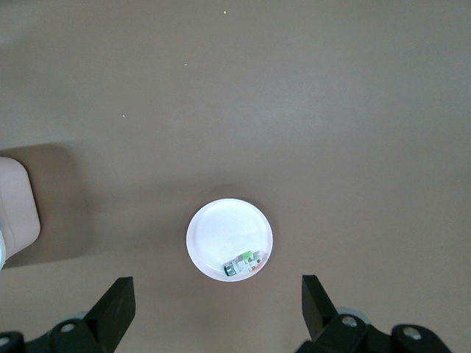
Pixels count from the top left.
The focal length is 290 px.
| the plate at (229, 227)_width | 18 cm |
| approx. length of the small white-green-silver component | 8 cm |
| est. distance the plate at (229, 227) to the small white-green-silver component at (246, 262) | 8 cm |
